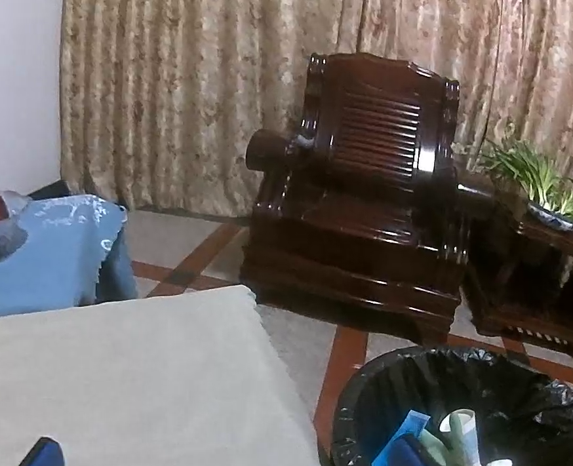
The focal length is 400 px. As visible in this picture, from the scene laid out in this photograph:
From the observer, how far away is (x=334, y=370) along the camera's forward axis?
1184 mm

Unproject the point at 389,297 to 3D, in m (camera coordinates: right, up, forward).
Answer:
(0.355, -0.210, 1.339)

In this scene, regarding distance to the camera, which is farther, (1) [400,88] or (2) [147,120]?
(2) [147,120]

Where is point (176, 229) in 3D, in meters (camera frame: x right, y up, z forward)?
(-0.577, 0.026, 2.079)

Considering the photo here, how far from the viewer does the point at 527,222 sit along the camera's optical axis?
1368 millimetres

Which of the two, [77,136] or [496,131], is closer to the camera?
[496,131]

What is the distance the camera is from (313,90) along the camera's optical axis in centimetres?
177.8

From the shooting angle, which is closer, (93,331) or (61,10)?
(93,331)

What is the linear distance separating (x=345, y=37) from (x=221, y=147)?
908 millimetres

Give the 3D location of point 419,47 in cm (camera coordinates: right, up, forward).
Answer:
(66.9, 93.4, 175.6)

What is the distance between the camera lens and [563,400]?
393mm

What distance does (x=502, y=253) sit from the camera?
57.37 inches

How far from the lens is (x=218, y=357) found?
0.465 m

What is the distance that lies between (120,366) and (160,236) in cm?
162.9

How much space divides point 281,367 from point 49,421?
284mm

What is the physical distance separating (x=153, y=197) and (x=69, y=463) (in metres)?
2.168

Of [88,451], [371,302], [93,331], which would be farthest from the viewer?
[371,302]

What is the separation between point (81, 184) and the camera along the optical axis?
93.59 inches

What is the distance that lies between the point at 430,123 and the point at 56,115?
2.154 meters

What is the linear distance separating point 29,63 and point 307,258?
6.453 ft

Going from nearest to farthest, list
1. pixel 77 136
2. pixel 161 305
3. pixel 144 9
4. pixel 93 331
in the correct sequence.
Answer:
pixel 93 331
pixel 161 305
pixel 144 9
pixel 77 136

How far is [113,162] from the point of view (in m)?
2.300

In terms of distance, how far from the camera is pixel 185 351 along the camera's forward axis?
0.465 m
